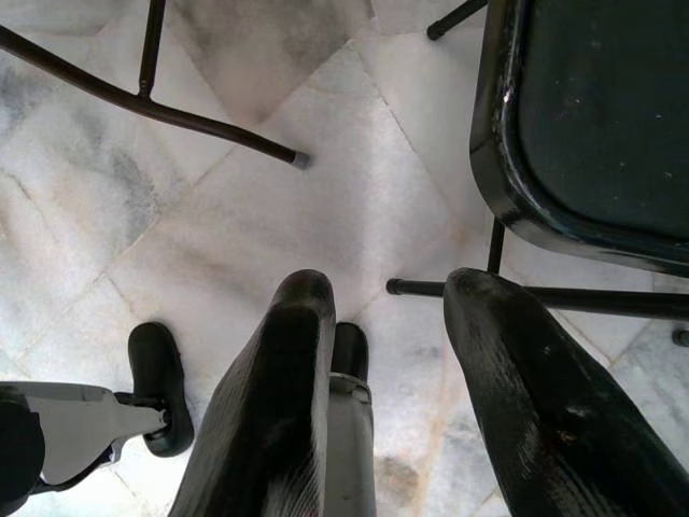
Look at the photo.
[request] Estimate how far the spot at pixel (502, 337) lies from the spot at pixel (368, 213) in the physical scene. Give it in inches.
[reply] 23.7 in
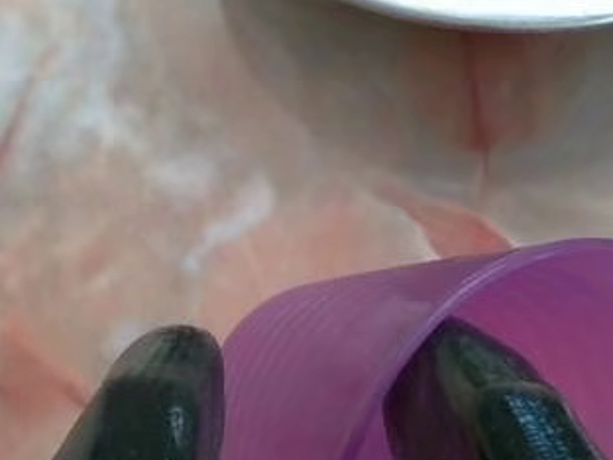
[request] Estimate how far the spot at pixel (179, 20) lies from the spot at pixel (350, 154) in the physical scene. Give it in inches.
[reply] 2.4 in
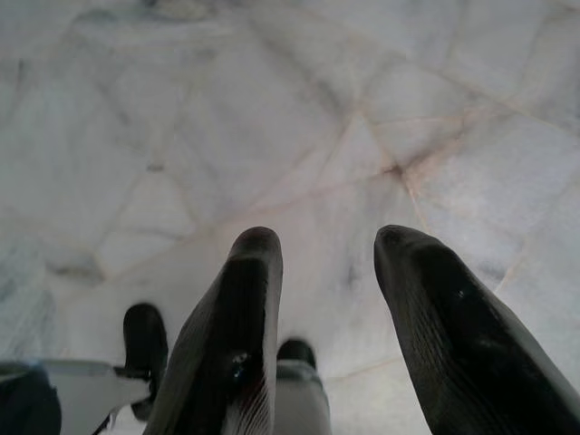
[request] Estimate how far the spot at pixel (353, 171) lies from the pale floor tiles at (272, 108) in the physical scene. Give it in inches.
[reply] 8.2 in
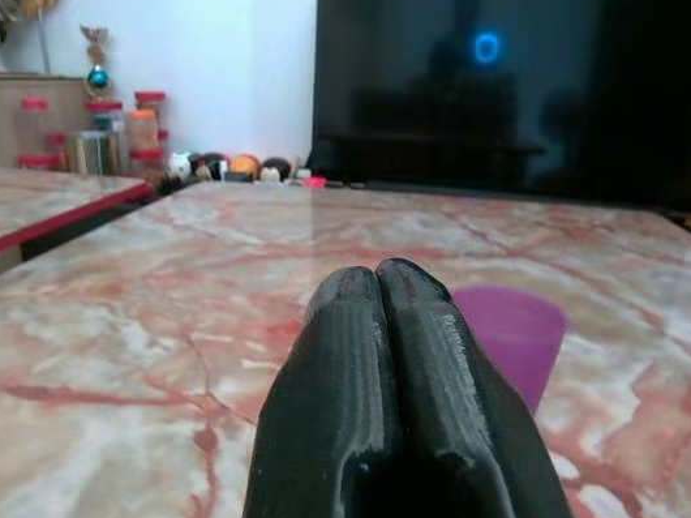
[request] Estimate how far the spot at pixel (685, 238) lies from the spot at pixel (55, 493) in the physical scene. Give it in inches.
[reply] 34.8 in
